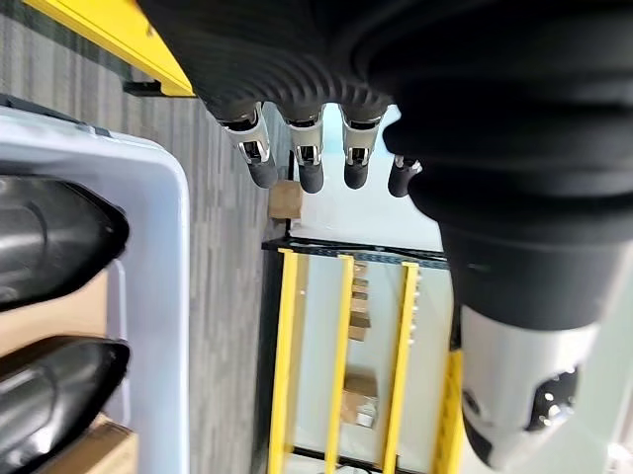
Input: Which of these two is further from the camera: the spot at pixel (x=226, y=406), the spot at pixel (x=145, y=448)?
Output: spot at pixel (x=226, y=406)
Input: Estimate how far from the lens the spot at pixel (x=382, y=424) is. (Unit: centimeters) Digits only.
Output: 168.7
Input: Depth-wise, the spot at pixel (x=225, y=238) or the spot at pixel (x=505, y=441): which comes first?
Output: spot at pixel (x=505, y=441)
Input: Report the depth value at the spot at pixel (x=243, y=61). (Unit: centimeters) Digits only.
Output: 7.2
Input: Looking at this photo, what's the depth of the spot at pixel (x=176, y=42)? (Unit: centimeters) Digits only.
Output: 6.9
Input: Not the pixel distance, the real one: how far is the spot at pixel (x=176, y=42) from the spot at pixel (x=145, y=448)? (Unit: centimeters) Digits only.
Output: 47.6
